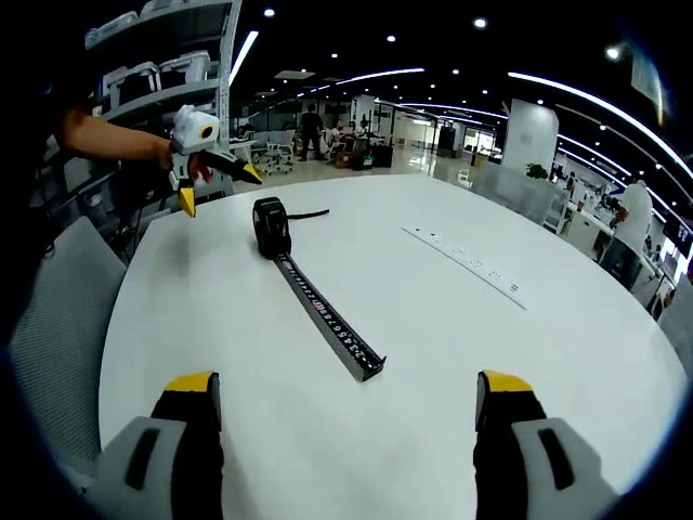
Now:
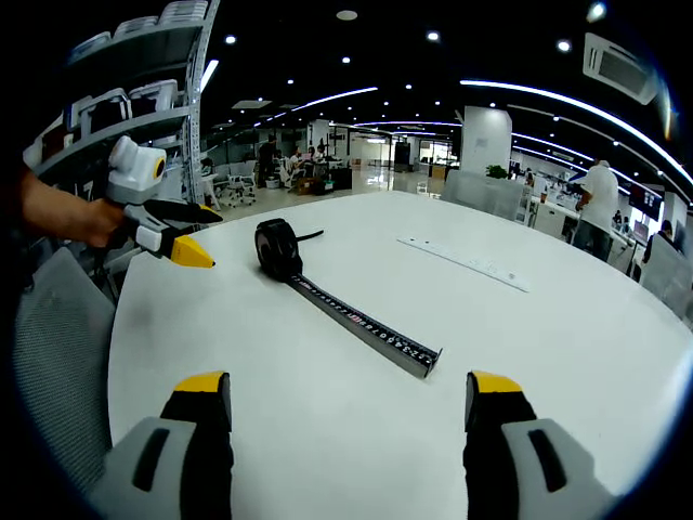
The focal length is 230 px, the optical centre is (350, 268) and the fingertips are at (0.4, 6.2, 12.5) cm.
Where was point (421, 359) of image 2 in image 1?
[363, 362]
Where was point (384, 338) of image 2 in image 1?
[337, 331]
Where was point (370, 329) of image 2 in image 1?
[328, 320]
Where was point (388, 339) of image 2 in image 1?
[340, 333]
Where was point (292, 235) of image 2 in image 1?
[284, 215]
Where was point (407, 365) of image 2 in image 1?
[350, 365]
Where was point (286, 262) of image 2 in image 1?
[275, 241]
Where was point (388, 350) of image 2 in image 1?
[337, 345]
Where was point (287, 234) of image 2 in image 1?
[277, 214]
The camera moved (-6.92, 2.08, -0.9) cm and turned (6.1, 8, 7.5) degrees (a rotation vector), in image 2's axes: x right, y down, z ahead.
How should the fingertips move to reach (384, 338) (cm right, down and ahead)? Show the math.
Same point in image 1: (337, 331)
Lens distortion: small
Without the rotation = (337, 331) rotated by (-6.1, -8, -7.5) degrees = (314, 363)
Disparity in x = 314 − 384 = -70 px
Pixels from centre = 314 − 350 = -36 px
Depth = (focal length × move right − pixels from centre × move ahead) ÷ disparity = (230 × (-6.92) − (-36) × (-0.9)) ÷ (-70) = (-1591.6 − 32.4) ÷ (-70) = -1624 ÷ (-70) = 23.2 cm
Right of the camera ≈ 3.6 cm
Down from the camera ≈ 7.3 cm
Offset = (right, down, depth) − fingertips = (3.6, 7.3, 23.2) − (0.4, 6.2, 12.5) = (3.2, 1.1, 10.7) cm
Between the fingers? no
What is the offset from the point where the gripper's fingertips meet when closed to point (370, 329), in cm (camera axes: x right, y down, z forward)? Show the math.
Same point in image 1: (328, 320)
Lens distortion: small
Without the rotation = (328, 320) rotated by (-6.1, -8, -7.5) degrees = (303, 353)
Disparity in x = 303 − 370 = -67 px
Pixels from centre = 303 − 350 = -47 px
Depth = (focal length × move right − pixels from centre × move ahead) ÷ disparity = (230 × (-6.92) − (-47) × (-0.9)) ÷ (-67) = (-1591.6 − 42.3) ÷ (-67) = -1633.9 ÷ (-67) = 24.4 cm
Right of the camera ≈ 2.2 cm
Down from the camera ≈ 6.7 cm
Offset = (right, down, depth) − fingertips = (2.2, 6.7, 24.4) − (0.4, 6.2, 12.5) = (1.8, 0.5, 11.9) cm
Between the fingers? no
